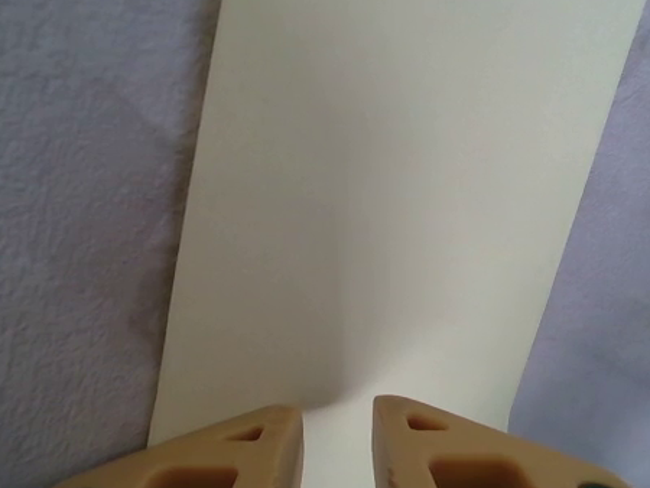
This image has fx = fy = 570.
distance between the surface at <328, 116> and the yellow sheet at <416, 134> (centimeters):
1.8
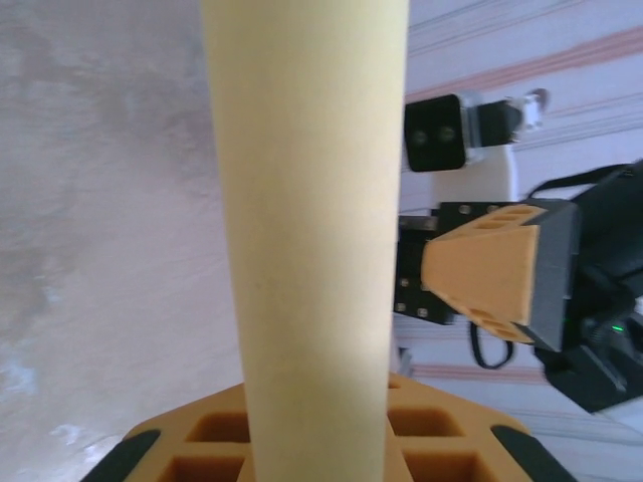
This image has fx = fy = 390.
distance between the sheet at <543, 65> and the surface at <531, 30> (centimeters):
5.4
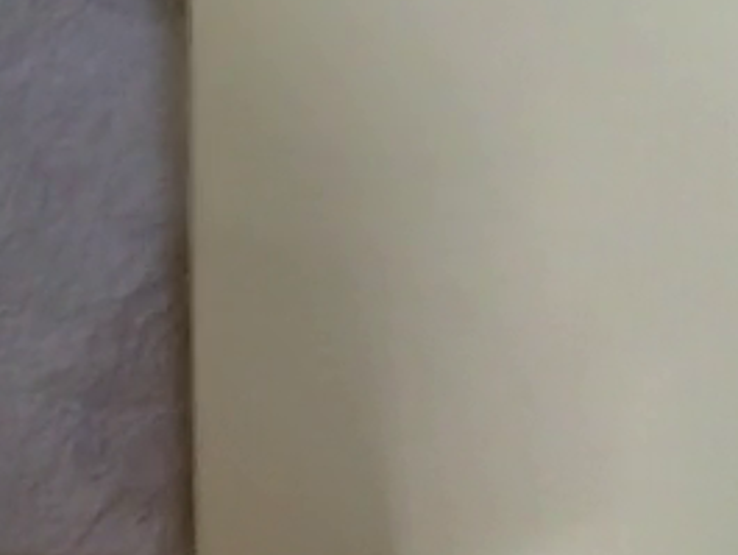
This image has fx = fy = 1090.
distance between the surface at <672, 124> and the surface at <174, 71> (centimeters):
5.1
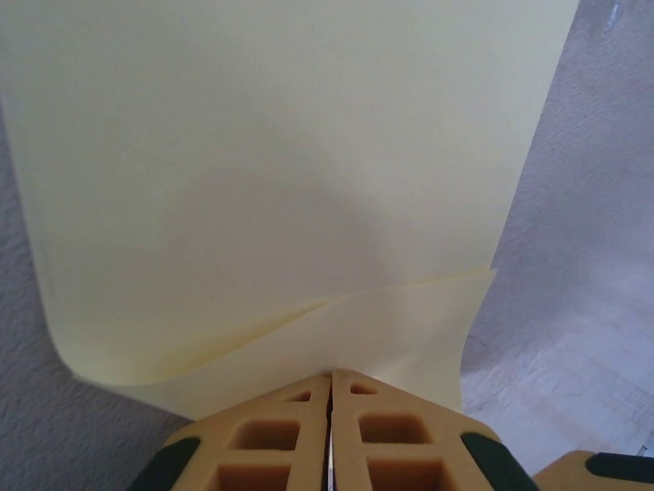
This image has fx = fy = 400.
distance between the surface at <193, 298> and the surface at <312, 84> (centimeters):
3.9
